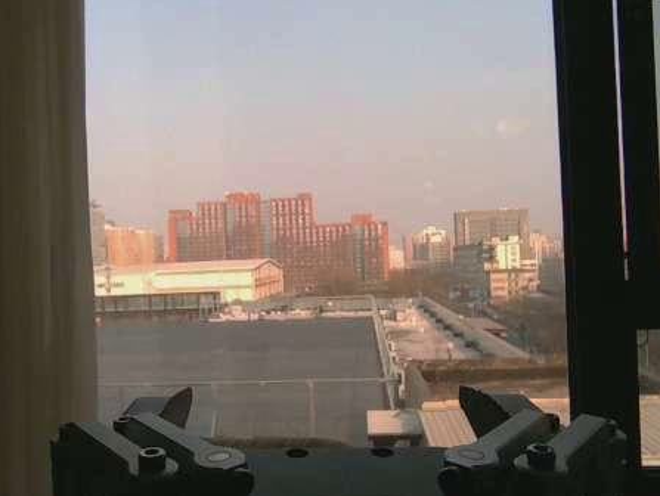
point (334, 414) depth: 1404 mm
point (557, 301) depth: 1383 mm
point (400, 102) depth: 1376 mm
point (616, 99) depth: 1355 mm
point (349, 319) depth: 1396 mm
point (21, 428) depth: 1216 mm
